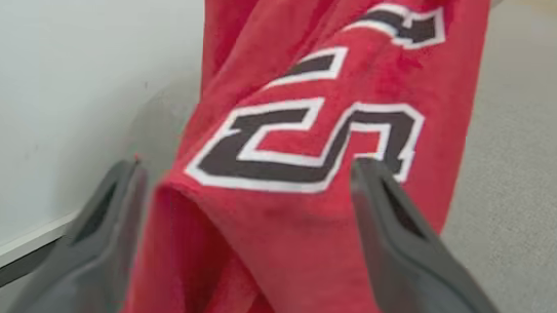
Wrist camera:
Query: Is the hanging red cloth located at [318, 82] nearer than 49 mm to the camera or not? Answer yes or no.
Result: No
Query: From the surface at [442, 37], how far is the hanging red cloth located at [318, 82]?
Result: 46 mm
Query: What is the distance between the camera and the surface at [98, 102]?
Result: 686 mm
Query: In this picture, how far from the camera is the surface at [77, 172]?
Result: 720 mm
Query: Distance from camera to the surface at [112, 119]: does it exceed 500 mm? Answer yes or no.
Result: Yes
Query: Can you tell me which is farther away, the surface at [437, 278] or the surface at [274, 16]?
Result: The surface at [274, 16]
